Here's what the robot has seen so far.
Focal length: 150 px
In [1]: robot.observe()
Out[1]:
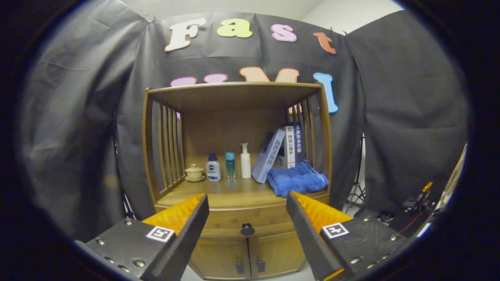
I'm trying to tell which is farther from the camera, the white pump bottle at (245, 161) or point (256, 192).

The white pump bottle at (245, 161)

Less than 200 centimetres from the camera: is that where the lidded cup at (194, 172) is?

Yes

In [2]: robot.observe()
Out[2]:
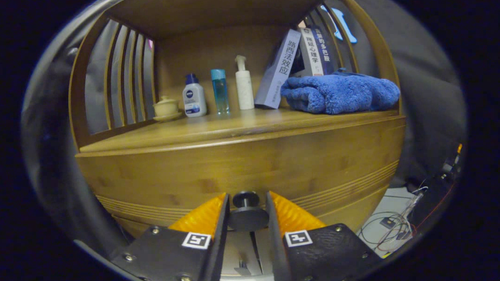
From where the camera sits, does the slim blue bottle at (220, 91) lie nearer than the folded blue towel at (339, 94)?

No

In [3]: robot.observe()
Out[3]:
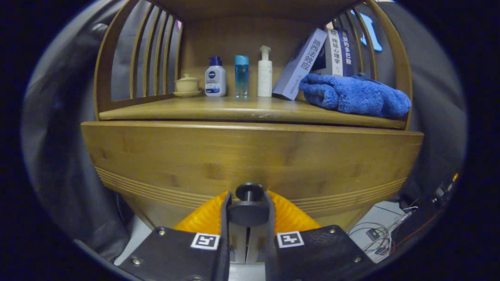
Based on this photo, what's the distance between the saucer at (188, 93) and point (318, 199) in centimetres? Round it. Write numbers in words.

Forty-three centimetres

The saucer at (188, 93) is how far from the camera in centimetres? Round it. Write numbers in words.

Forty centimetres

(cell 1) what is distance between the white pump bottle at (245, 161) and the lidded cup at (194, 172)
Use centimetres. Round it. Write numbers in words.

Twenty-four centimetres

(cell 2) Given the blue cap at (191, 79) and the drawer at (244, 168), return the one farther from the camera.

The blue cap

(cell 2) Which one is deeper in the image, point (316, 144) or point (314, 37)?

Point (314, 37)

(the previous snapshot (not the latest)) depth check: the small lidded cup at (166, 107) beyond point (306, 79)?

Yes

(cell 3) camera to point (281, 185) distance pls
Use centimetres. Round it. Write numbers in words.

Fifteen centimetres

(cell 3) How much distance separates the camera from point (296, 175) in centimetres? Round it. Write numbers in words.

Fourteen centimetres

